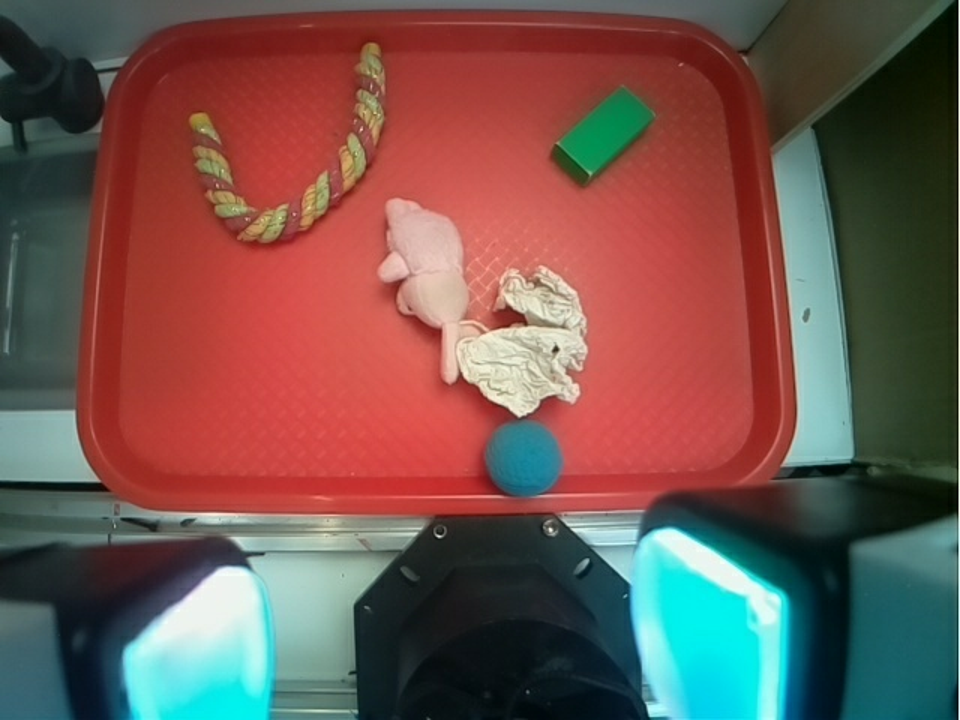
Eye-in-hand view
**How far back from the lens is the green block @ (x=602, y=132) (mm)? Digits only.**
298

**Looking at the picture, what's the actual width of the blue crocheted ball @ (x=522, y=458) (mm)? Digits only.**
40

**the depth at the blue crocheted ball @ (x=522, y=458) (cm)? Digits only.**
26.0

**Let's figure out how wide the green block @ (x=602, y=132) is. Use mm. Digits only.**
32

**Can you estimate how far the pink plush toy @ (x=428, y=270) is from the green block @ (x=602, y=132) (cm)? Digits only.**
14.1

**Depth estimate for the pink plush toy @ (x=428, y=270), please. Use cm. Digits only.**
27.3

